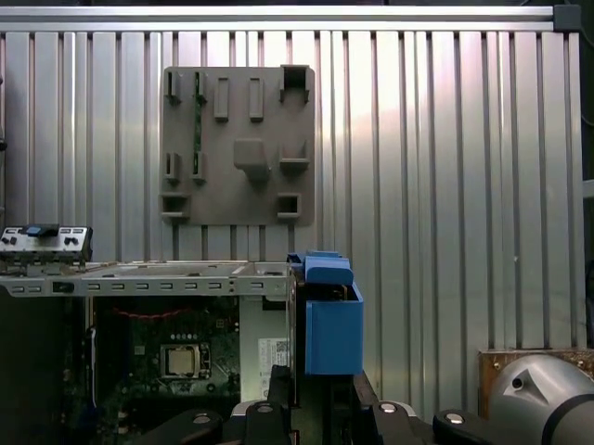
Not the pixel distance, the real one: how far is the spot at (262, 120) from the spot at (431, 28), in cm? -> 27.5cm
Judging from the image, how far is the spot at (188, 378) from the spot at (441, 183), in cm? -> 43.4cm
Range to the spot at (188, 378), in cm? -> 48.0cm
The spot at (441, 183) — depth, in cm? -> 51.3cm
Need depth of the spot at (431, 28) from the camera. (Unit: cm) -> 51.6cm
